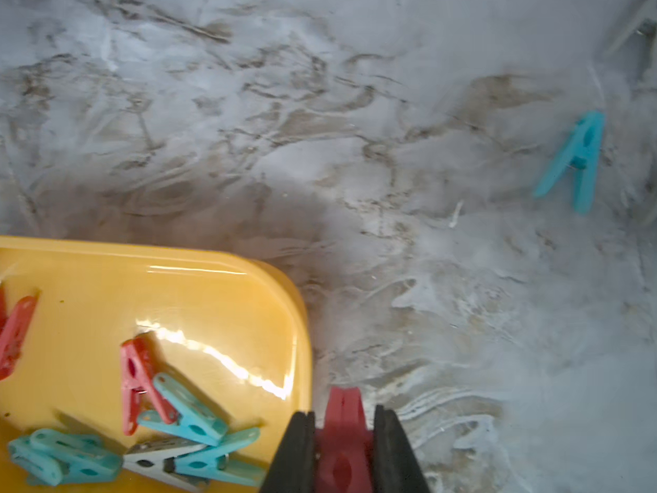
Depth check: which is nearer the camera, the surface at (49, 190) or the surface at (606, 49)? Answer: Of the surface at (49, 190) and the surface at (606, 49), the shallower in depth is the surface at (606, 49).
Compute the depth of the surface at (358, 347) in camera coordinates. Answer: The z-distance from the camera to the surface at (358, 347) is 0.23 m.
Distance, the surface at (358, 347) to the surface at (49, 190)? Answer: In the real scene, the surface at (358, 347) and the surface at (49, 190) are separated by 0.23 m, point to point.
How far from the camera would you say the surface at (435, 175) is? Answer: From the viewpoint of this photo, the surface at (435, 175) is 0.22 m away.
